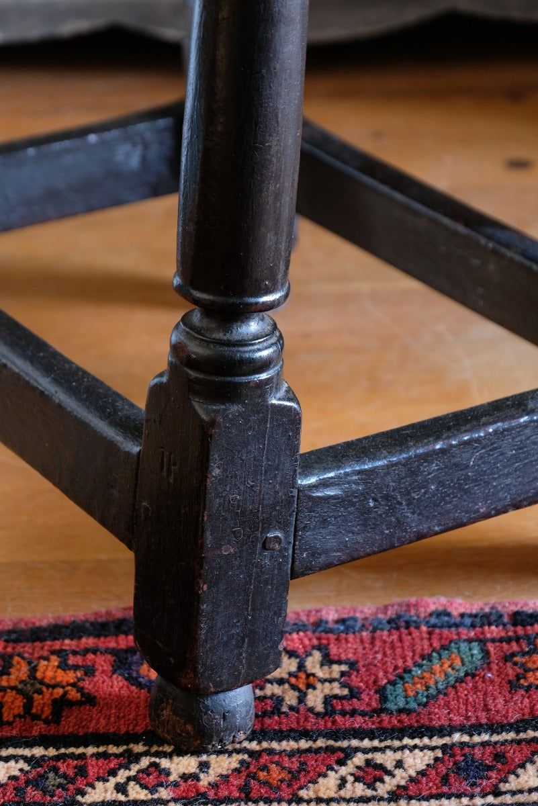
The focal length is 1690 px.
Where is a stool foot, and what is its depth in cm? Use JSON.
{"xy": [201, 716], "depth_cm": 65.0}
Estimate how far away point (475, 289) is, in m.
0.890
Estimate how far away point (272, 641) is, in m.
0.653
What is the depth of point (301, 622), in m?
0.725
